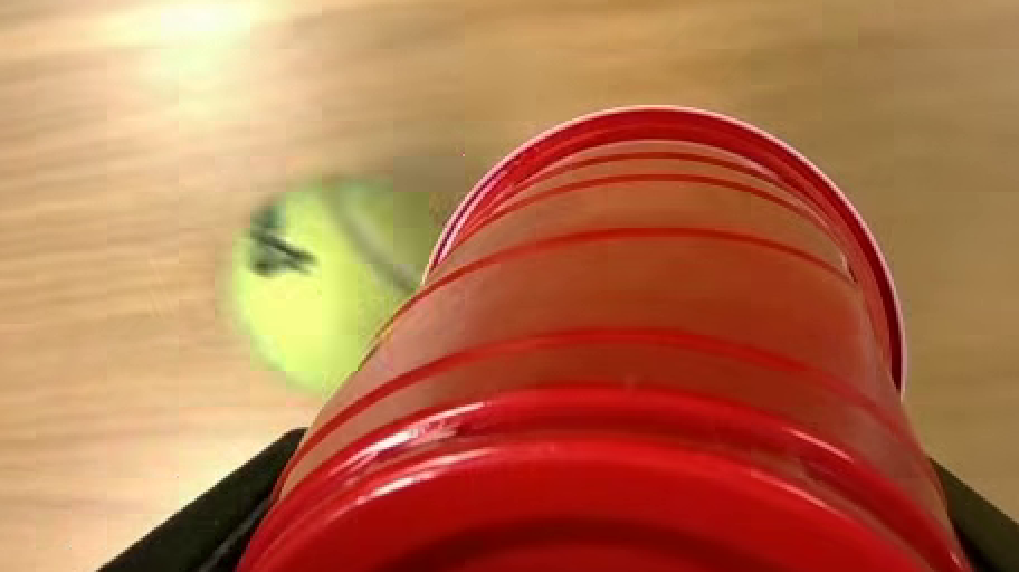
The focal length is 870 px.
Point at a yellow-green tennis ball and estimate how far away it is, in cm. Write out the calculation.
Pixel: (331, 255)
Edges: (261, 351), (383, 186)
Apparent size = √((383 - 261)² + (351 - 186)²) = 205 px
Real size ≈ 5.4 cm
Depth = focal length · real size / apparent size = 870 · 5.4 / 205 = 22.9 cm
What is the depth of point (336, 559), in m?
0.06
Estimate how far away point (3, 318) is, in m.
0.30
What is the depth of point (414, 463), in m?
0.06
